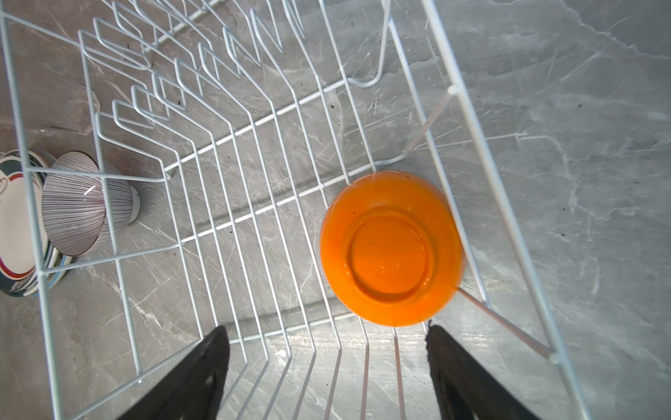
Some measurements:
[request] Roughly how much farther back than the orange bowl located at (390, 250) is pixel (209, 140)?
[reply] Approximately 5.5 in.
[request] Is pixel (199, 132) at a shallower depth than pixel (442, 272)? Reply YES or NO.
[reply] NO.
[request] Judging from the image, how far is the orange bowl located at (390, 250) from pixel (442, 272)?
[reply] Approximately 1.3 in.
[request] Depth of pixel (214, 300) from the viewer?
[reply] Approximately 11.0 in.
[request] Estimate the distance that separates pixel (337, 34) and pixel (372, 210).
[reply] Approximately 7.5 in.
